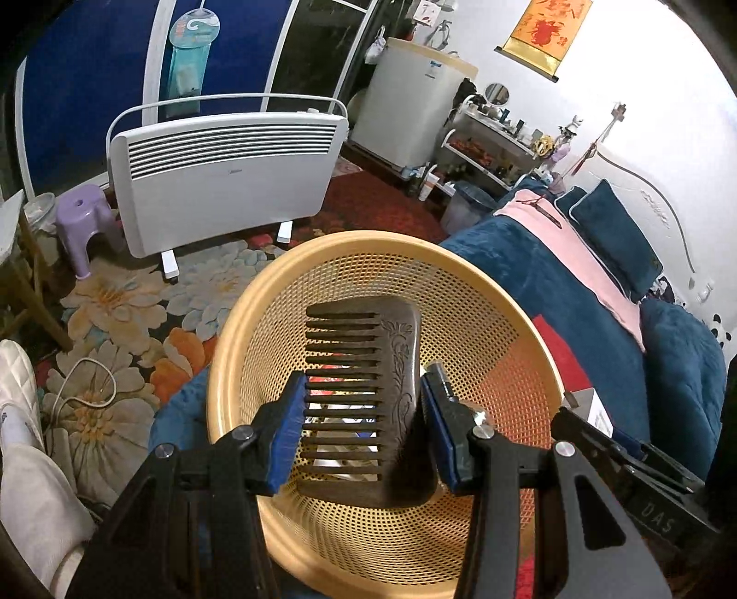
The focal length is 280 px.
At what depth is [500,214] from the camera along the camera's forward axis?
31.90 inches

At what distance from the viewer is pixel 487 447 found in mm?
65

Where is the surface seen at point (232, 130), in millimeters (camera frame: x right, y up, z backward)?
(-358, 472, -583)

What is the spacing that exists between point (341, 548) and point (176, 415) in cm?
20.6

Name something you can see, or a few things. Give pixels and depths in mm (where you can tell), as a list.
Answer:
- cluttered rack (493, 146): 1358 mm
- purple stool (85, 221)
- white cabinet-like appliance (410, 123): 1326 mm
- white panel heater (220, 169): 660 mm
- basket (240, 331): 131 mm

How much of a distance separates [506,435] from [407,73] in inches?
65.93

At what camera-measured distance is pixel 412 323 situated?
0.119m

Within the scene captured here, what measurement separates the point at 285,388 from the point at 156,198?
80.8 centimetres

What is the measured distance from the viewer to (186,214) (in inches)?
27.50

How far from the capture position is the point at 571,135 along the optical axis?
105.6cm

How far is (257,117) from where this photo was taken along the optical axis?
1.961ft

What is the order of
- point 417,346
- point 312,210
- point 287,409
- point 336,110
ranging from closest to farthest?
point 287,409
point 417,346
point 312,210
point 336,110

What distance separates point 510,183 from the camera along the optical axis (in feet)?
4.350

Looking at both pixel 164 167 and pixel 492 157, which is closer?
pixel 164 167

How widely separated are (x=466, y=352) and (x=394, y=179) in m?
1.572

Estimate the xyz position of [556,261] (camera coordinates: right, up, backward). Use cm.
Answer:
(58.6, 14.6, -72.7)

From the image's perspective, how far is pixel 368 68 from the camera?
4.382 ft

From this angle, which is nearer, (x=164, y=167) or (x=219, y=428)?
(x=219, y=428)
